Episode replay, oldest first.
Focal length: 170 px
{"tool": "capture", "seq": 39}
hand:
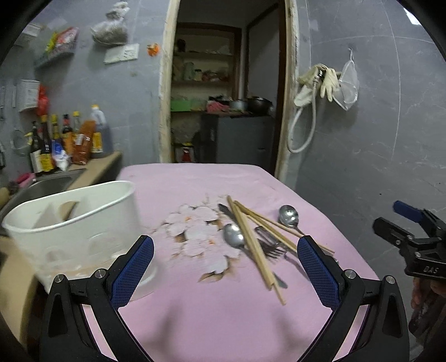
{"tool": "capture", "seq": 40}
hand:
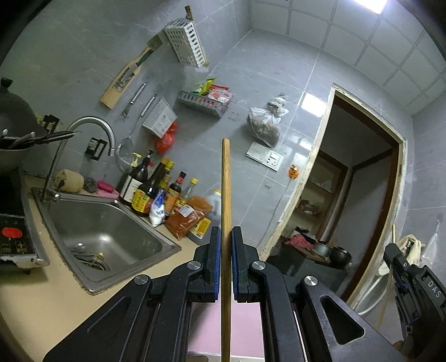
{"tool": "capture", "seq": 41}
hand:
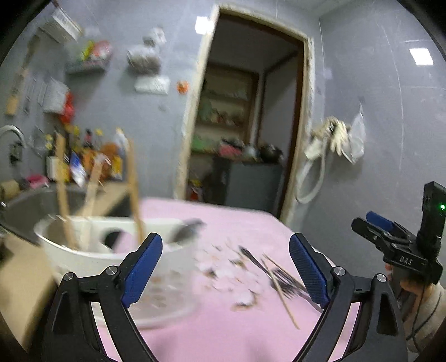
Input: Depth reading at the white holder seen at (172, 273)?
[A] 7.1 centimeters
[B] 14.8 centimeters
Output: B
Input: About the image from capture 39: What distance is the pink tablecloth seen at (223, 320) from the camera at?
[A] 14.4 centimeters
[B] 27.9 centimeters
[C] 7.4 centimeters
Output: A
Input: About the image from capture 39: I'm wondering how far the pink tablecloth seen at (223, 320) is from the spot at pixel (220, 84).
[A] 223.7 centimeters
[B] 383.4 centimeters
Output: A
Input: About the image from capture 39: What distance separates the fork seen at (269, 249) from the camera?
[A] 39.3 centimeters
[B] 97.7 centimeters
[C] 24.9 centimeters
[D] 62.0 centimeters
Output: C
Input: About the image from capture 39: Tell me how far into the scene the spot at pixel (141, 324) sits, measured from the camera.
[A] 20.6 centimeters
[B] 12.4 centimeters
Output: B
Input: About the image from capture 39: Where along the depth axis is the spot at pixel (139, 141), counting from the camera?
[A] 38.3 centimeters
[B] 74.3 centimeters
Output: B
